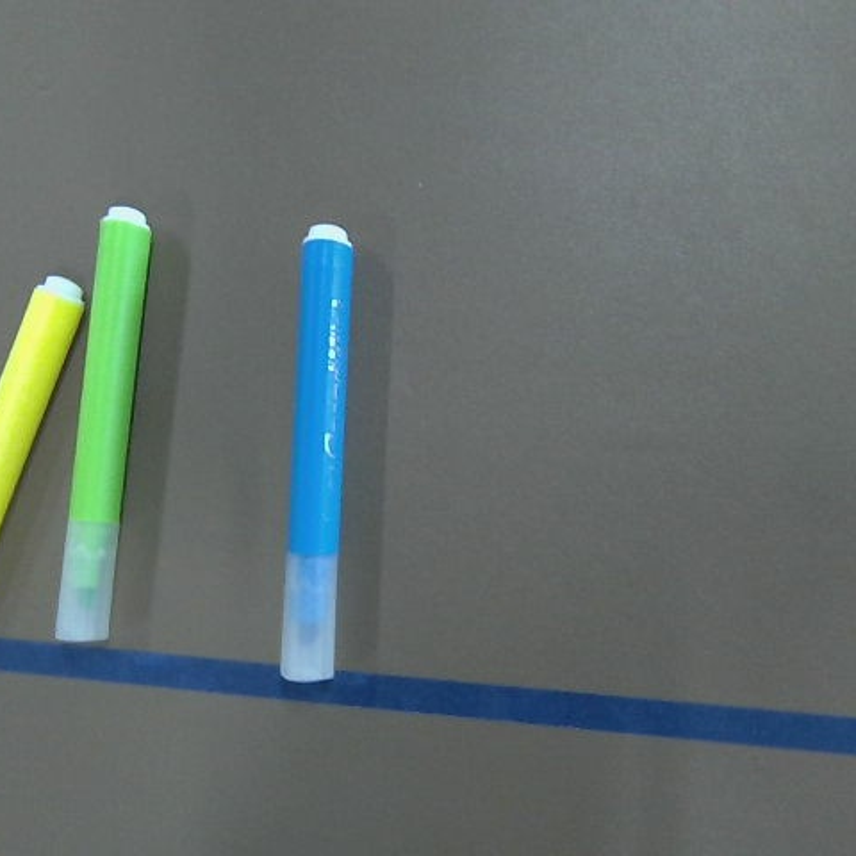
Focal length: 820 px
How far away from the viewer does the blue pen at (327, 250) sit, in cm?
Maybe 24.5cm.
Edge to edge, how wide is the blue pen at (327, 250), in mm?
It's about 15mm across.
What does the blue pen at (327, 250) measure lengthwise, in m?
Looks like 0.134m.
